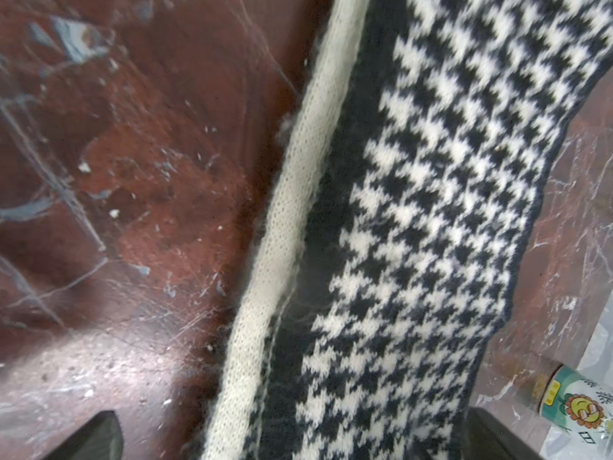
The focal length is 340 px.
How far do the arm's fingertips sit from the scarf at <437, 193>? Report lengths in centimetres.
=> 12.1
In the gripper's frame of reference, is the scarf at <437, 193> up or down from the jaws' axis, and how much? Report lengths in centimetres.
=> 3.0 up
